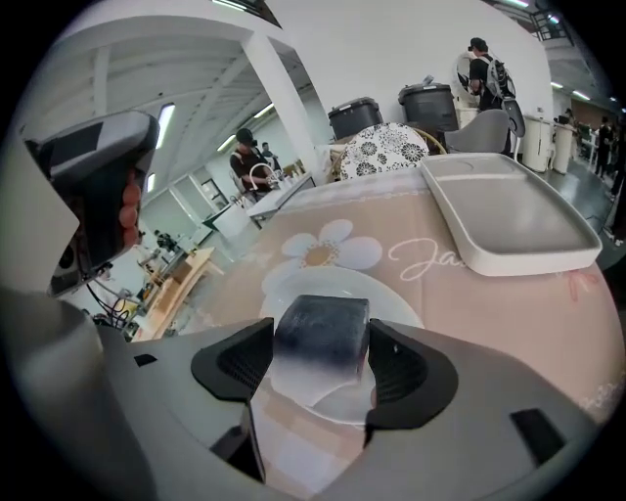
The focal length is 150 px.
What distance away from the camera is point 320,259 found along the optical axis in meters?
0.208

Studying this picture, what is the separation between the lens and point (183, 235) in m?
4.009

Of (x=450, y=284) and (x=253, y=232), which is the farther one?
(x=253, y=232)

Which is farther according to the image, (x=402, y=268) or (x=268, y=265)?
(x=268, y=265)

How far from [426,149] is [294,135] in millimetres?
1513

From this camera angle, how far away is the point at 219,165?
4.295m

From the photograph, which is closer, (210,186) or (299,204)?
(299,204)

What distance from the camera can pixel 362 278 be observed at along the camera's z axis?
5.65 inches

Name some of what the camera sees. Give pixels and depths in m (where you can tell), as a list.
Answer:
- plate [289, 286]: 0.176 m
- small dark grey block [321, 333]

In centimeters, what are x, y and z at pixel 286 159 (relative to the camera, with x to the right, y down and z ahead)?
(-109.6, -316.1, 464.7)

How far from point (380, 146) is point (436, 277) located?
26.53 inches

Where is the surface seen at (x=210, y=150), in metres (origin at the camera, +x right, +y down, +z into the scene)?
(-3.488, -3.245, 3.675)

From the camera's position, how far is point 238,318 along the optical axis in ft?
0.606

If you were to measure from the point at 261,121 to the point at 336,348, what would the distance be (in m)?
5.917

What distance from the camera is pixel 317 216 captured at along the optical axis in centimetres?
30.7

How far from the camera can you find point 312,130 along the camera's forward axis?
57.47 inches

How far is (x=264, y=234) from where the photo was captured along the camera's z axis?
35.3cm

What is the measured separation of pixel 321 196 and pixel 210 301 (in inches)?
14.04
